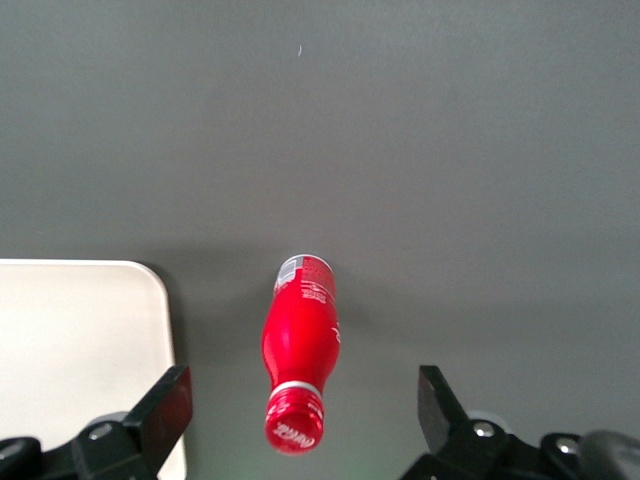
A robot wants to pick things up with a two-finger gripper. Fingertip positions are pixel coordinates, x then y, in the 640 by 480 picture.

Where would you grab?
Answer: [[249, 376], [343, 379]]

